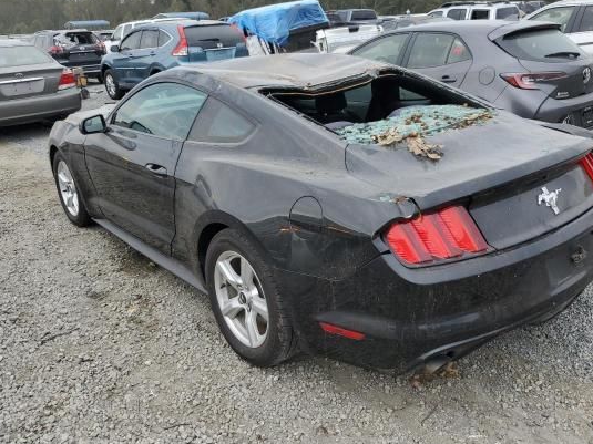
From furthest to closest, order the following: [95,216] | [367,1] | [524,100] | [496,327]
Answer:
[367,1] → [524,100] → [95,216] → [496,327]

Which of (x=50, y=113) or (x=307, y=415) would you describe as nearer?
(x=307, y=415)

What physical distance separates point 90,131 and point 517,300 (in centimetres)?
307

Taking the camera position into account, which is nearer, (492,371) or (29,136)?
(492,371)

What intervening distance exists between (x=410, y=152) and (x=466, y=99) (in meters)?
1.19

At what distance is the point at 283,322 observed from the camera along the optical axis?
2.46 metres

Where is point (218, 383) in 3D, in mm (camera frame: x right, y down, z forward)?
(-384, 803, 2721)

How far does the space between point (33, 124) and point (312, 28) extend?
24.0 feet

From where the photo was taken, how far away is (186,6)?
60.2 m

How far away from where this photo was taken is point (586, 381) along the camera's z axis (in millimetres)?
2506

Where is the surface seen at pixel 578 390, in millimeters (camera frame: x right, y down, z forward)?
(1297, 776, 2456)

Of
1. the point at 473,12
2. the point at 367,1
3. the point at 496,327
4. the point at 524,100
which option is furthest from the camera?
the point at 367,1

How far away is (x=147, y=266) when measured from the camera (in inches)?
160

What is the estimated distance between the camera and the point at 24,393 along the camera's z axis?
275 centimetres

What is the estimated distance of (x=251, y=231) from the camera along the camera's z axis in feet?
8.11

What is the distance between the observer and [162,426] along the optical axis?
2465 millimetres

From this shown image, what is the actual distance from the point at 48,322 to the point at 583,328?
10.2 ft

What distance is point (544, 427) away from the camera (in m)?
2.27

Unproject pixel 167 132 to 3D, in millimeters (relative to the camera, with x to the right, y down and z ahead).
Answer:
(-787, -551, 3322)

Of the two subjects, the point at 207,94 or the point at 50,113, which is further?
the point at 50,113

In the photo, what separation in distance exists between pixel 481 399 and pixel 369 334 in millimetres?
735

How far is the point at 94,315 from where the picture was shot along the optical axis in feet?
11.3

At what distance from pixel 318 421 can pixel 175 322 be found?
1.23 m
